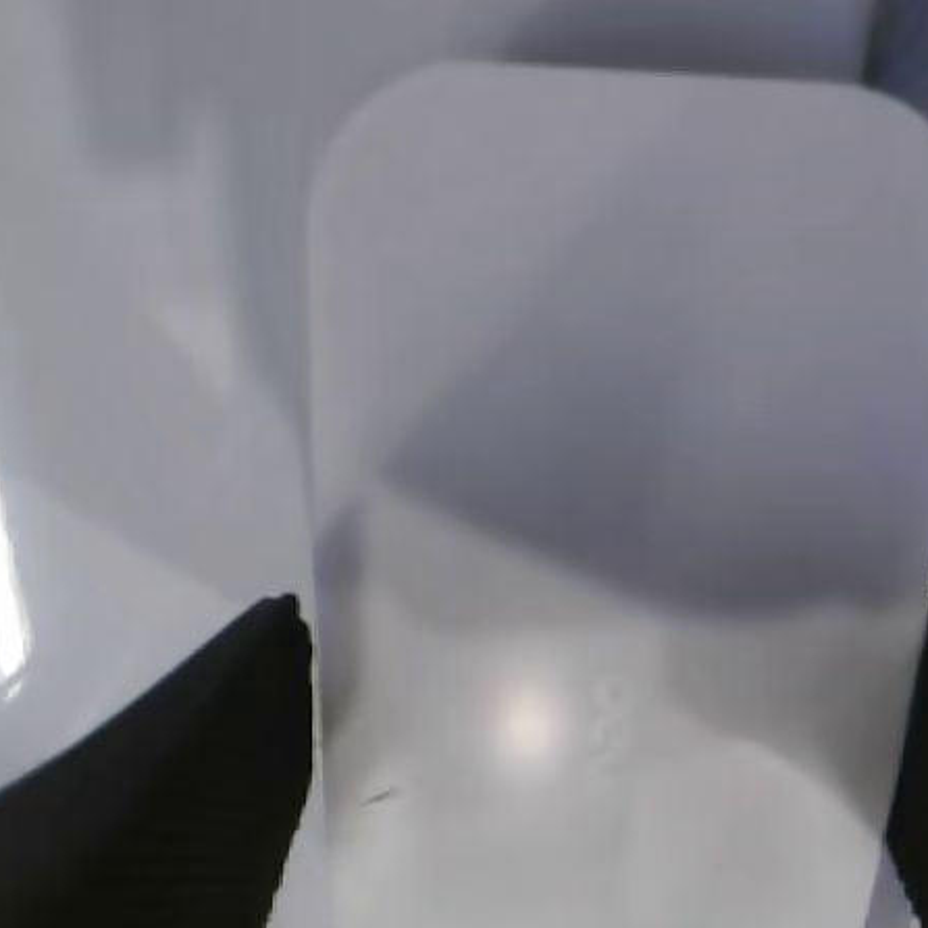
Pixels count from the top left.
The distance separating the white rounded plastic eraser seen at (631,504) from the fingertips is 0.031m.
